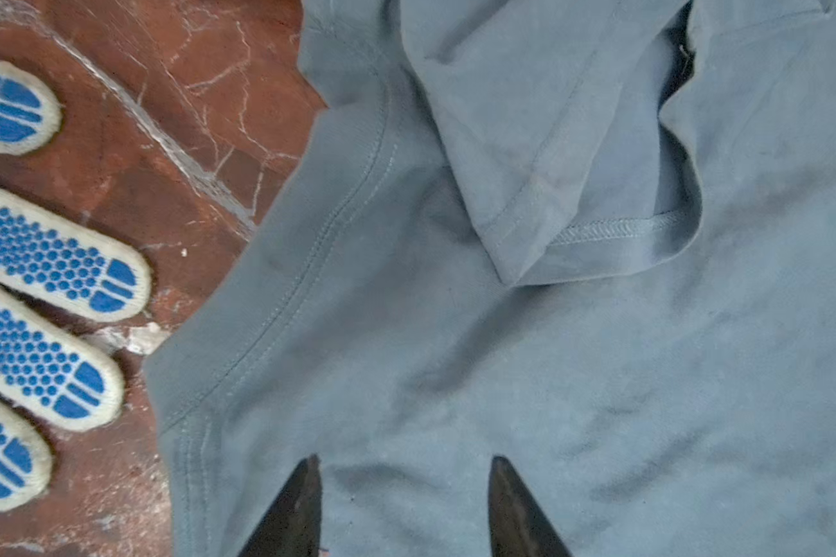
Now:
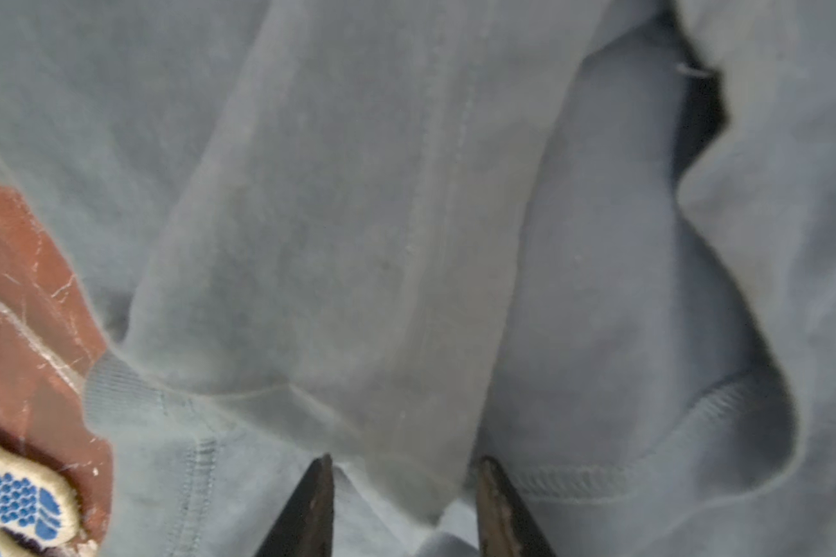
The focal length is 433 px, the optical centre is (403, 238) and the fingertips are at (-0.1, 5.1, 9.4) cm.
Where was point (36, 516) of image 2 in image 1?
[94, 289]
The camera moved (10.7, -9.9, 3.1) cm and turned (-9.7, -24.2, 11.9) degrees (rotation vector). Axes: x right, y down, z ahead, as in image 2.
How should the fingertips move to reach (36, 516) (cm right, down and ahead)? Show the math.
In image 1: (94, 289)
Lens distortion: small
Corrected for the turn = (94, 289) rotated by (9.7, 24.2, -11.9) degrees = (324, 247)
Parallax in x = 324 - 36 = 288 px
Pixels from centre = 324 - 403 = -79 px
Depth = (focal length * move right - pixels from centre * move ahead) / parallax = (433 * 10.7 - (-79) * 3.1) / 288 = (4633.1 - (-244.9)) / 288 = 4878 / 288 = 16.9 cm
Right of the camera ~ -14.4 cm
Down from the camera ~ 10.2 cm
From the fingertips = (right, down, depth) - fingertips = (-14.4, 10.2, 16.9) - (-0.1, 5.1, 9.4) = (-14.3, 5.1, 7.5) cm
If I closed now, would that point be between the fingertips? no
